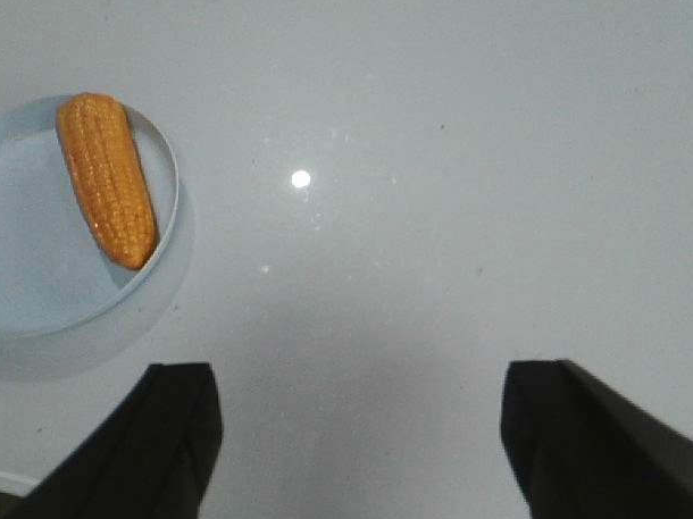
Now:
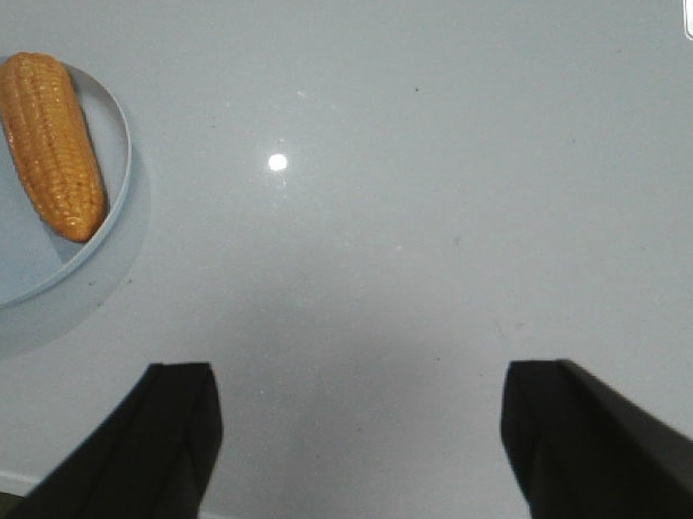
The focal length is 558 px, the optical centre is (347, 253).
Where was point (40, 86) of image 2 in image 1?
[102, 124]
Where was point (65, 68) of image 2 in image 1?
[122, 107]
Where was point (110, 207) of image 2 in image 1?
[160, 237]
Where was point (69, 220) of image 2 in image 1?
[126, 249]
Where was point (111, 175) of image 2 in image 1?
[161, 206]
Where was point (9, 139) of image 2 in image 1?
[73, 171]
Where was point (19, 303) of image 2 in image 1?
[74, 324]
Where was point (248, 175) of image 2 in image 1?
[287, 209]
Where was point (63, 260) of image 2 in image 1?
[117, 287]
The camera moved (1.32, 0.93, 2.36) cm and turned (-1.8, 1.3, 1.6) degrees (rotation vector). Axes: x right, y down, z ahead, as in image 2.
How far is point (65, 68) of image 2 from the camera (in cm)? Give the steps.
Match in image 1: (122, 107)
Lens distortion: small
Without the rotation = (122, 107) rotated by (1.8, -1.3, -1.6) degrees = (101, 93)
Parallax in x = 101 - 65 = 36 px
Pixels from centre = 101 - 347 = -246 px
Depth = (focal length * move right - pixels from centre * move ahead) / parallax = (558 * 1.32 - (-246) * 2.36) / 36 = (736.56 - (-580.56)) / 36 = 1317.12 / 36 = 36.6 cm
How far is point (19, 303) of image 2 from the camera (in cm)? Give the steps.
Match in image 1: (74, 324)
Lens distortion: small
Without the rotation = (74, 324) rotated by (1.8, -1.3, -1.6) degrees = (61, 315)
Parallax in x = 61 - 19 = 42 px
Pixels from centre = 61 - 347 = -286 px
Depth = (focal length * move right - pixels from centre * move ahead) / parallax = (558 * 1.32 - (-286) * 2.36) / 42 = (736.56 - (-674.96)) / 42 = 1411.52 / 42 = 33.6 cm
